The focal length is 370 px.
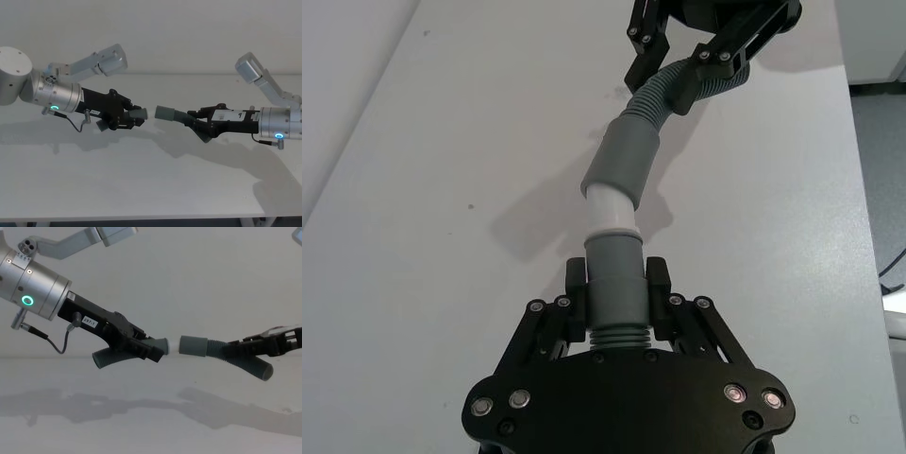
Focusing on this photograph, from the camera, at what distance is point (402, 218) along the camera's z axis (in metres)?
0.29

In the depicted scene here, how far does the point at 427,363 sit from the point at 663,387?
19.1cm

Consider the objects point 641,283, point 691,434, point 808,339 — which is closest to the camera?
point 691,434

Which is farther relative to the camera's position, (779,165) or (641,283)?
(779,165)

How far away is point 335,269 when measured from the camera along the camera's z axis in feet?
0.88

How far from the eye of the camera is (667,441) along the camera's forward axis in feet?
0.27

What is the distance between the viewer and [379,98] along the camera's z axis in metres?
0.37

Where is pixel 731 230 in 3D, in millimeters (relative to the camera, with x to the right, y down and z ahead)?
(97, 2, 283)

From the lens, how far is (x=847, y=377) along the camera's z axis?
22.5 cm

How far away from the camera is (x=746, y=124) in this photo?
341mm

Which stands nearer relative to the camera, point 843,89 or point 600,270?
point 600,270

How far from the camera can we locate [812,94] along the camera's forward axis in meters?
0.36

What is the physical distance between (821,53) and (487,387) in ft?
1.48

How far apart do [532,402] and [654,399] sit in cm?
3.1

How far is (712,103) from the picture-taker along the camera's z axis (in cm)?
35.7

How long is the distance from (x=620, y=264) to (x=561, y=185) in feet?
0.59

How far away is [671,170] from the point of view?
1.031ft

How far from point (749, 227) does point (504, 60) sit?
30.9cm

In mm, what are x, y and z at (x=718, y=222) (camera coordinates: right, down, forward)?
(89, -4, 286)

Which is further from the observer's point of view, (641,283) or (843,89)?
(843,89)

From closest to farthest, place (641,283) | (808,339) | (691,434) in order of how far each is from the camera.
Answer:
(691,434), (641,283), (808,339)

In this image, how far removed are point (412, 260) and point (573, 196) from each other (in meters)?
0.13

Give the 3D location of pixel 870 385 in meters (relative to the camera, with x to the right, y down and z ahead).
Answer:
(0.161, 0.095, 0.222)
